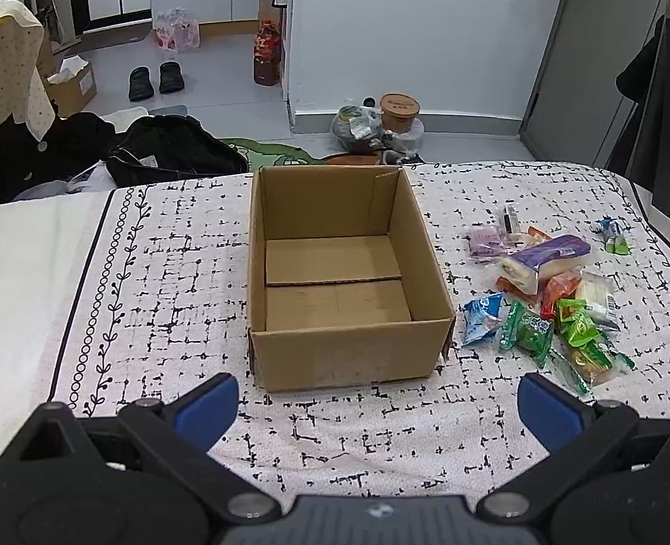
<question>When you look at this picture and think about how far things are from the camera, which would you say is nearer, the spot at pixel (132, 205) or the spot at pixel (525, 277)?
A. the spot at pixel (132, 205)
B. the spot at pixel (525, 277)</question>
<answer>B</answer>
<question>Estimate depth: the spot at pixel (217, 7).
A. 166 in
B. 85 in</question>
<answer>B</answer>
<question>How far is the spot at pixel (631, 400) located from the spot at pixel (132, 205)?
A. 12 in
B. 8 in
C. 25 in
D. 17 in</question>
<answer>C</answer>
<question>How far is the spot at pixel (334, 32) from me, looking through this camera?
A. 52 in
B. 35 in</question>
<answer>A</answer>
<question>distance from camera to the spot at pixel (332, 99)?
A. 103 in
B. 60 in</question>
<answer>B</answer>
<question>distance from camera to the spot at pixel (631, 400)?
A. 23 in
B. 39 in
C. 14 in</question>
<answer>C</answer>
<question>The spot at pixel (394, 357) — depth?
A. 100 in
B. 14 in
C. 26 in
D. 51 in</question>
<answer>B</answer>
